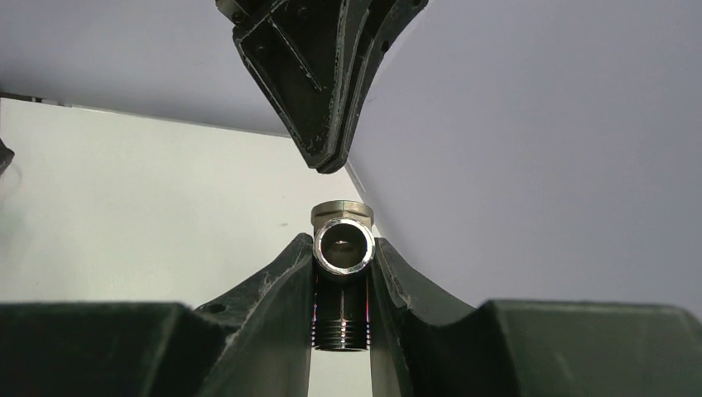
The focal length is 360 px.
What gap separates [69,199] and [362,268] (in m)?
0.58

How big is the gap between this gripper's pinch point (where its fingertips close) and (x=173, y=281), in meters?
0.47

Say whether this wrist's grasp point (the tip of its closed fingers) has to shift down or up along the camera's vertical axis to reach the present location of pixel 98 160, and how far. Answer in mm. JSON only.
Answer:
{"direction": "up", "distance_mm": 78}

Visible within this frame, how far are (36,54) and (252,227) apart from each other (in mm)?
449

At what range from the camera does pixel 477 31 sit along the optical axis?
0.75 metres

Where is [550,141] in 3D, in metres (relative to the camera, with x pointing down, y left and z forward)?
(-0.101, -0.366, 0.643)

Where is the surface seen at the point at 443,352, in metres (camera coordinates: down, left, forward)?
(0.021, -0.013, 0.047)

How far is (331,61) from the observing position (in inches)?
6.71

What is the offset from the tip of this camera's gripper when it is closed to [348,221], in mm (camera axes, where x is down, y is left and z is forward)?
(-10, -2, -29)

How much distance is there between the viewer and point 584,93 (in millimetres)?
599

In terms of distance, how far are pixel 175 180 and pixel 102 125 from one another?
161 millimetres

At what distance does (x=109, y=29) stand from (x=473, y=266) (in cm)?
81.4

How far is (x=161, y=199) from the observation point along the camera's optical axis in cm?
60.5

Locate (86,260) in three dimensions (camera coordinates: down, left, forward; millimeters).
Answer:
(88, 357, 482)

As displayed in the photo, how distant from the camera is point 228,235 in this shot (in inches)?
25.09

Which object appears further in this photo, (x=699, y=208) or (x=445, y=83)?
(x=445, y=83)

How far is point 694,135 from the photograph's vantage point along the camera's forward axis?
0.50 m

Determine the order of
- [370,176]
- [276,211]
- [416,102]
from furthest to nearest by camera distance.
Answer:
1. [370,176]
2. [416,102]
3. [276,211]

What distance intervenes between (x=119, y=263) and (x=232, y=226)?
19.1cm

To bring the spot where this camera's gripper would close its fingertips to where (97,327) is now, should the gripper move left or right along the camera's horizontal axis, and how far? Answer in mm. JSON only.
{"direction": "left", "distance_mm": 20}

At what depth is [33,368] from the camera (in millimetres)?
30

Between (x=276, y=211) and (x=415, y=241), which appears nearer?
(x=276, y=211)

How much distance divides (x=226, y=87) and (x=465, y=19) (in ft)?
1.78

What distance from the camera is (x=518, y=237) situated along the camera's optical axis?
69.0cm

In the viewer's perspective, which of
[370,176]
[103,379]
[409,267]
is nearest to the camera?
[103,379]

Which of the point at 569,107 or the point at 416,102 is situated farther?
the point at 416,102

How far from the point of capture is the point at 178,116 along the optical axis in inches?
31.45
